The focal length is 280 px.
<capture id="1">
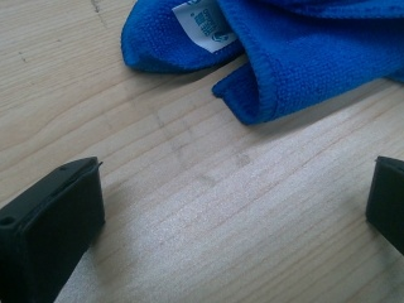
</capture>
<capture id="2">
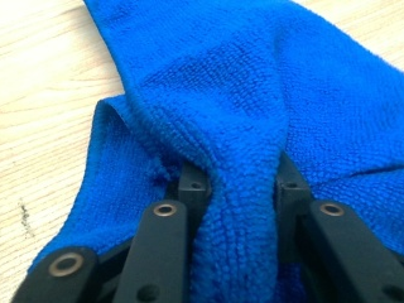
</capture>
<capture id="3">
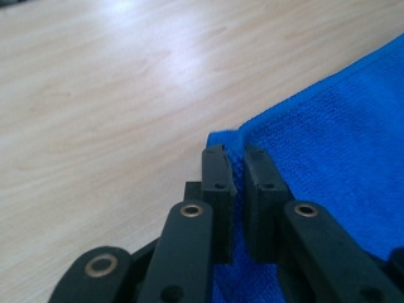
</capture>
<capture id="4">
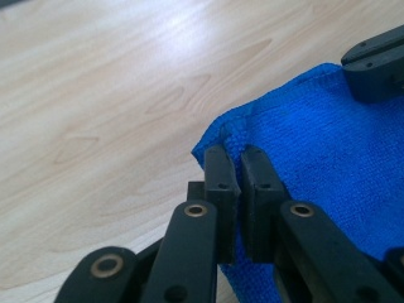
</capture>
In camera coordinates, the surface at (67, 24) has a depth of 9.9 inches.
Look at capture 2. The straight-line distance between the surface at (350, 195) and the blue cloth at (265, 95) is 1.8 inches.
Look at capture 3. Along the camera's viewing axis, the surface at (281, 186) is 3.0 inches out.
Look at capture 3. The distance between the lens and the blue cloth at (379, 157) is 6.9 inches.
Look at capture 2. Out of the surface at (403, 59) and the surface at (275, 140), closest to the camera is the surface at (275, 140).
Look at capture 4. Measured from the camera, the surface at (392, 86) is 5.1 inches away.
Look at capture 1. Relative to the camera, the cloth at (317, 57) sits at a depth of 4.2 inches.
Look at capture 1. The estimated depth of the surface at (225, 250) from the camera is 3.6 inches.
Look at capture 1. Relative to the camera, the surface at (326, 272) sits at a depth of 3.5 inches.
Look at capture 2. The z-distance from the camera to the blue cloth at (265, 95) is 4.0 inches.
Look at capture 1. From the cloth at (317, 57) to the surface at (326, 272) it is 3.1 inches.
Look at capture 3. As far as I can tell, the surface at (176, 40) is 10.8 inches from the camera.
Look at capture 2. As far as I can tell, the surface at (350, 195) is 3.6 inches from the camera.
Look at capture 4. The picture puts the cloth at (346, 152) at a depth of 4.7 inches.
